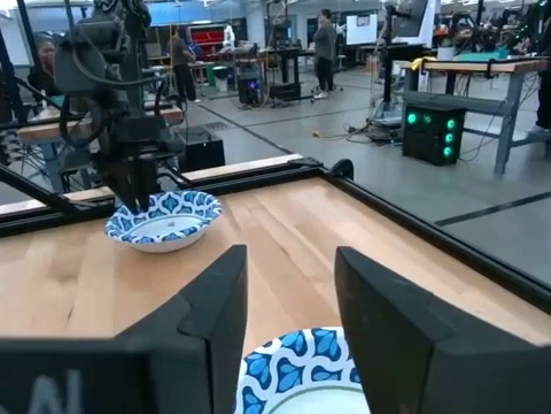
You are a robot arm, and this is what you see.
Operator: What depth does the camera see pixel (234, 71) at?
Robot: The range from the camera to pixel (234, 71) is 5.33 m.
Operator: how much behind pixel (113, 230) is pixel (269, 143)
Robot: The distance from the camera to pixel (269, 143) exceeds that to pixel (113, 230) by 3.53 m.
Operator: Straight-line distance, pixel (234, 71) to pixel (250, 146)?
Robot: Pixel (234, 71) and pixel (250, 146) sit about 1.89 m from each other.
